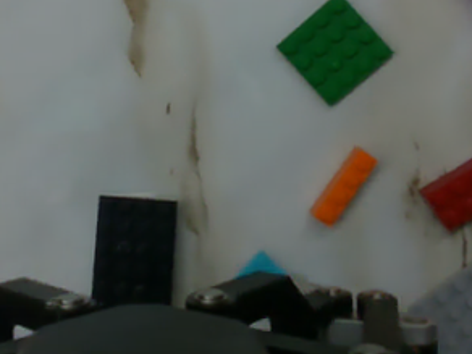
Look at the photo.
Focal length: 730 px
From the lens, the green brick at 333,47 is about 0.28 metres away.
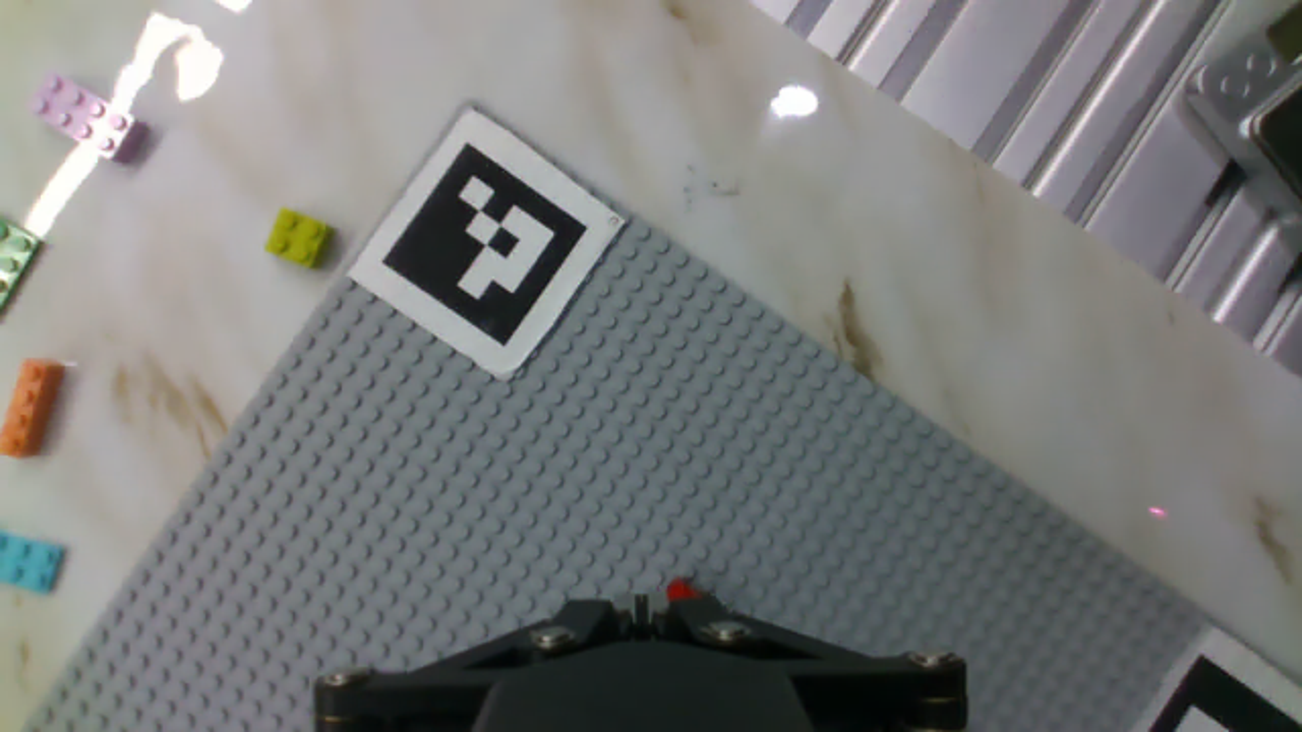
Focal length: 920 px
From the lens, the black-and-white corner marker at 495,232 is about 0.31 metres away.
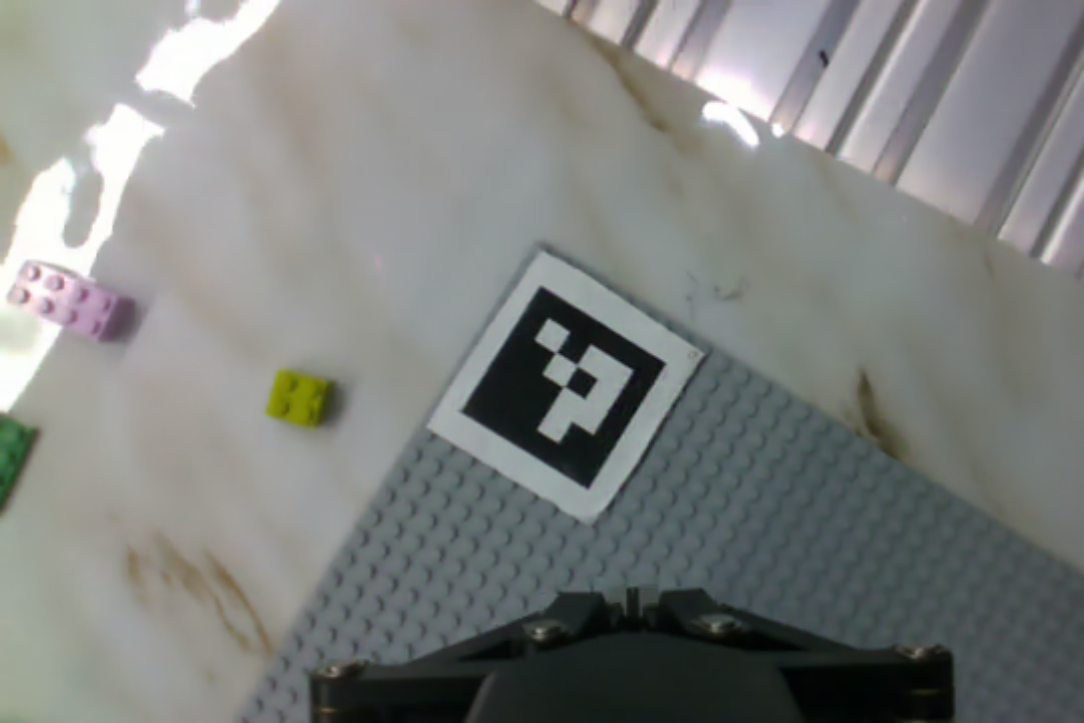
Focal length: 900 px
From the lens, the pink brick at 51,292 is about 0.29 metres away.
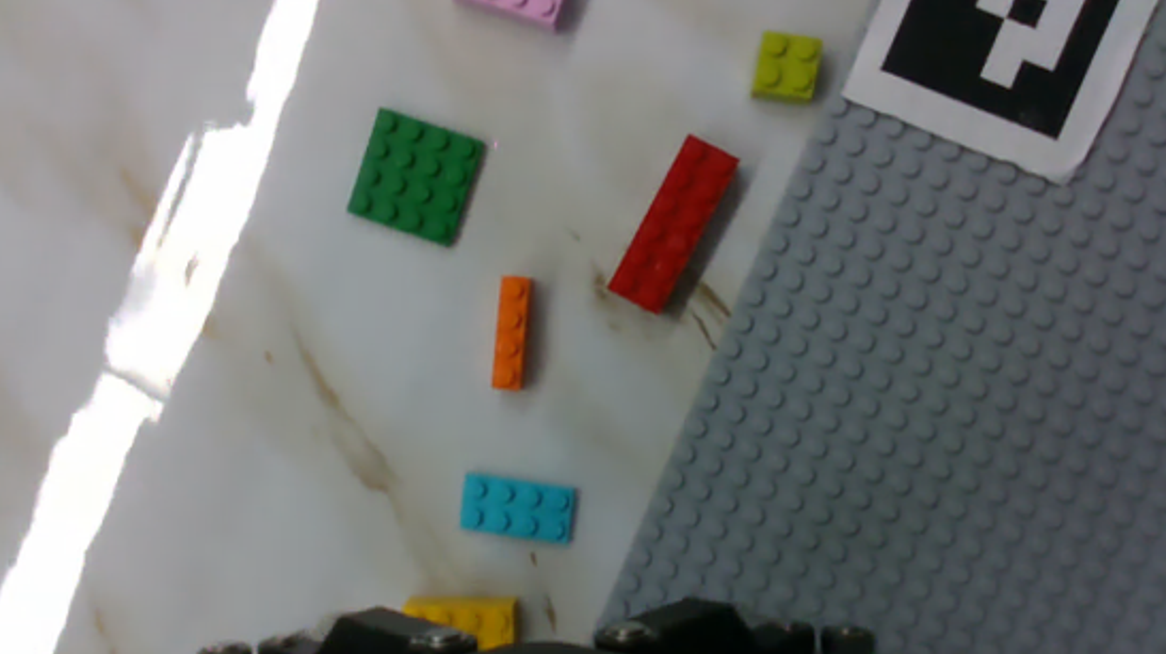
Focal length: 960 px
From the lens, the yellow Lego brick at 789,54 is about 0.26 metres away.
